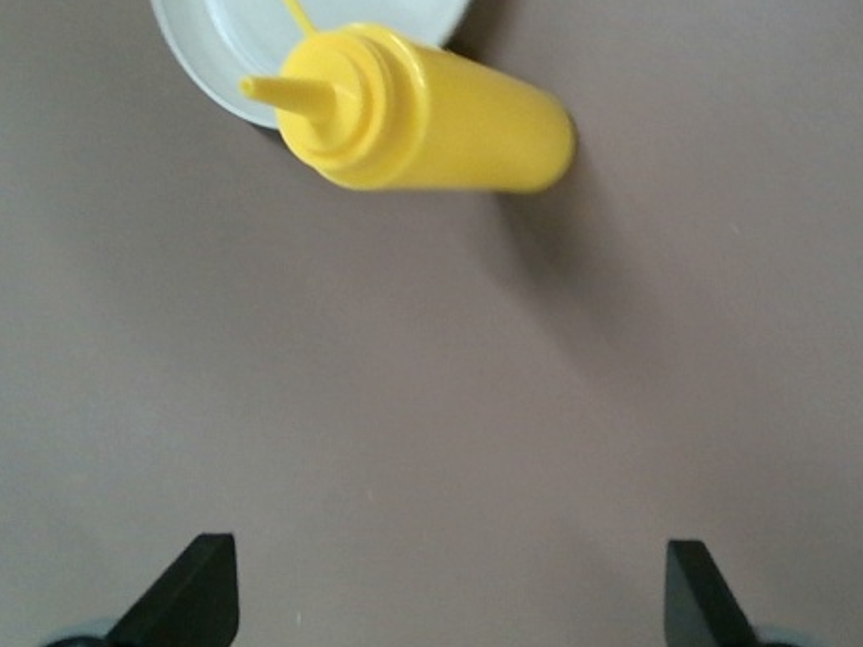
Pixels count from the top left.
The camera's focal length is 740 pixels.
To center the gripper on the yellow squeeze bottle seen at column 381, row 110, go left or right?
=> Left.
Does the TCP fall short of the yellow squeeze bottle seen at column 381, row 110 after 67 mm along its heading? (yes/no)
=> No.
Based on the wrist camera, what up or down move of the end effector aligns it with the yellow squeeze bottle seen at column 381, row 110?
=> Up: 103 mm.
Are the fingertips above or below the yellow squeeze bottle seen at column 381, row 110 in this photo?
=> Below.
